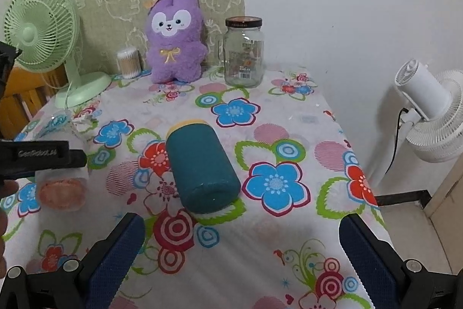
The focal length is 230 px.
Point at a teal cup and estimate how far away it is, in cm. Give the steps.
Pixel: (202, 166)
Opposite edges: (174, 177), (228, 158)
Span in the image = sqrt((228 - 174)**2 + (177 - 158)**2) = 57 px
Physical span ~ 6.3 cm
Distance from the camera = focal length * physical span / span in the image = 230 * 6.3 / 57 = 25.4 cm
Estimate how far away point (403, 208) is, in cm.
106.0
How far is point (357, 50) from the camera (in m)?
0.559
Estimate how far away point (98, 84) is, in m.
0.499
